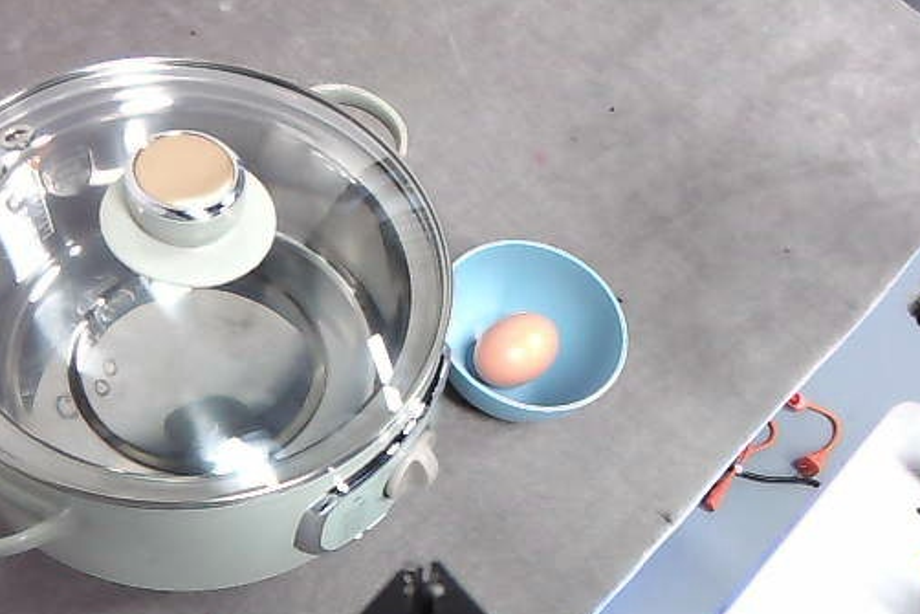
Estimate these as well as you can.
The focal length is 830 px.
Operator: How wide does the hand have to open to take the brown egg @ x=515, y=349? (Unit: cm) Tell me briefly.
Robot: Somewhere near 5.2 centimetres.
